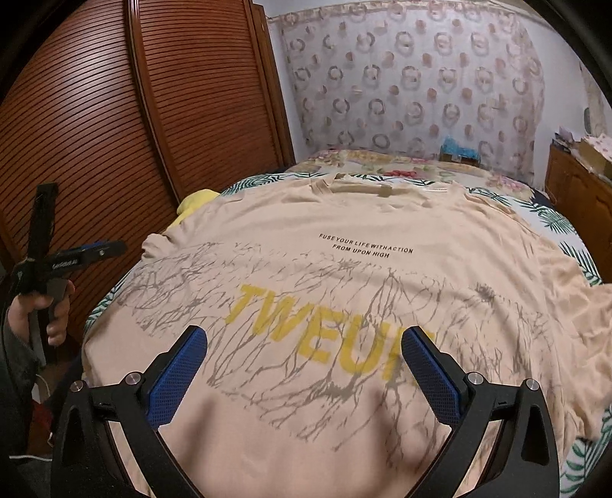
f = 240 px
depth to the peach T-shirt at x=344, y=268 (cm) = 27.6
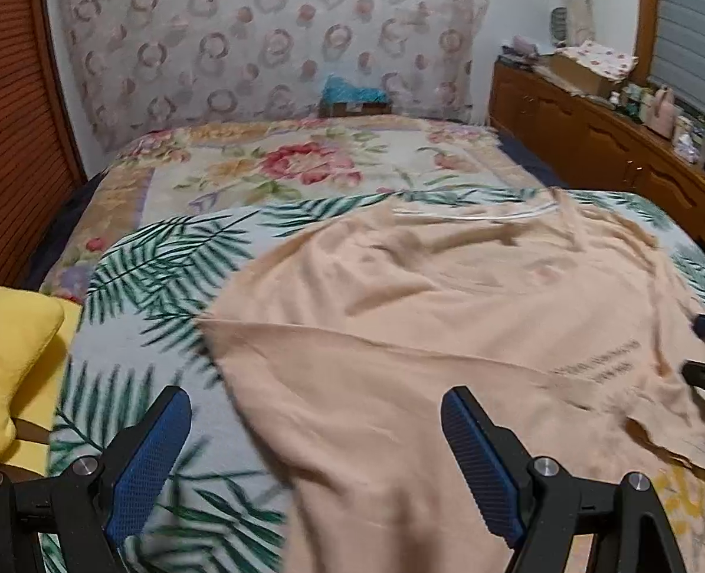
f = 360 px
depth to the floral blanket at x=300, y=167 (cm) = 92.6
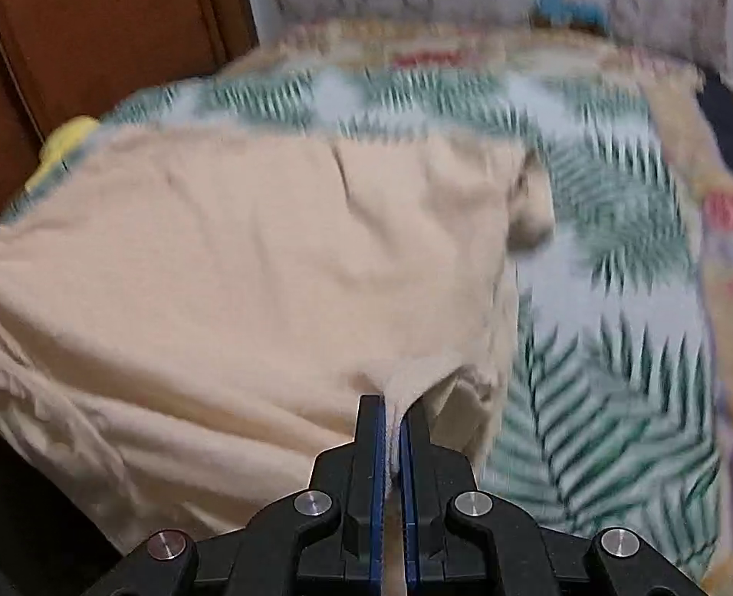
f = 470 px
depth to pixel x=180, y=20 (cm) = 111.9
